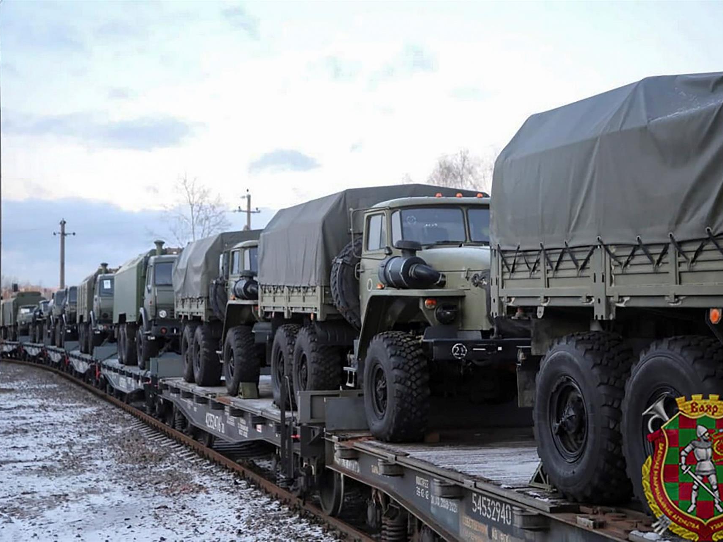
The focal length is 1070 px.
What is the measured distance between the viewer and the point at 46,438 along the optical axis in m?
17.9

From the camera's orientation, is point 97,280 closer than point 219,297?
No

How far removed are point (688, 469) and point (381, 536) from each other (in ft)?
16.0

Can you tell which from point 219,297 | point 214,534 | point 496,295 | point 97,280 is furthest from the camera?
point 97,280

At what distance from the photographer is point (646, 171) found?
6003 millimetres

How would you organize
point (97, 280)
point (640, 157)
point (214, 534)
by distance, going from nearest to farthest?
point (640, 157), point (214, 534), point (97, 280)

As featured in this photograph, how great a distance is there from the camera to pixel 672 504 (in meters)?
5.12

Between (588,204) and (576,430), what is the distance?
1.39 m

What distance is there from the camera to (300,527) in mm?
10774

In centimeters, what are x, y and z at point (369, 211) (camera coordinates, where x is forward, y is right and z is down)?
(1147, 9, -63)

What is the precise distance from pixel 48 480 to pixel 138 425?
6.74m

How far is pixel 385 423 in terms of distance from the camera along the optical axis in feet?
32.4

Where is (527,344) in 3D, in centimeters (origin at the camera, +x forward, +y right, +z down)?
(954, 148, 66)

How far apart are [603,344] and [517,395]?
209cm

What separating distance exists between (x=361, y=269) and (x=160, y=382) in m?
9.39

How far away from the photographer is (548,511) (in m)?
6.15

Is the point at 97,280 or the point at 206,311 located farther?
the point at 97,280

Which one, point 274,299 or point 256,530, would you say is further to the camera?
point 274,299

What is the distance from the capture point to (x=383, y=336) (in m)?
10.1

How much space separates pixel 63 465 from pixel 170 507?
363 centimetres

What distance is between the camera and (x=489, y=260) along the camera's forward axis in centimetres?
1014

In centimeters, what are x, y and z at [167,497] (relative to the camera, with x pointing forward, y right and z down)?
(1251, -226, 264)

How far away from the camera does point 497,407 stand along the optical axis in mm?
10898
